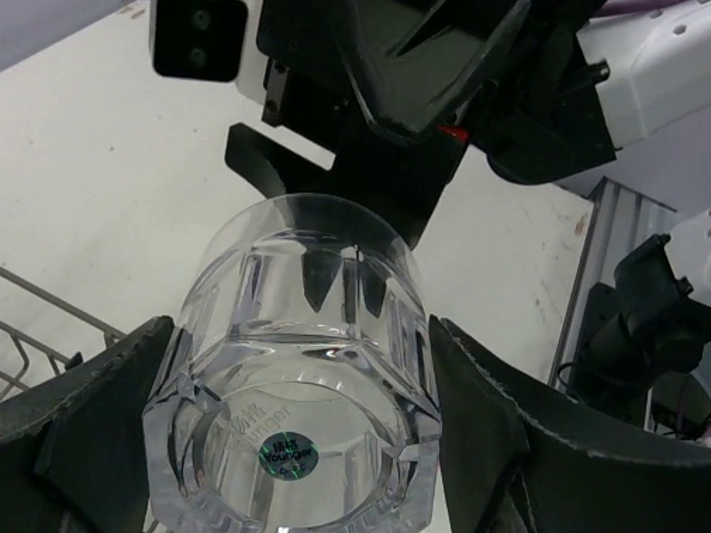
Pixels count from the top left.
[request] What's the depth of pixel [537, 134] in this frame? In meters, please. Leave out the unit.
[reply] 0.290
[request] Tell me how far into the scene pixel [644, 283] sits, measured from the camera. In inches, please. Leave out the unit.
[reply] 17.9
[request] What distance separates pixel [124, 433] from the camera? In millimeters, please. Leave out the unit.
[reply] 100
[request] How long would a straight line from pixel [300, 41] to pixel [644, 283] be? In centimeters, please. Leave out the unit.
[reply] 36.6
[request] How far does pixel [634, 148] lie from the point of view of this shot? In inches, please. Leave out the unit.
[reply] 27.7
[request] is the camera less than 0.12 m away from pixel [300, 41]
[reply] no
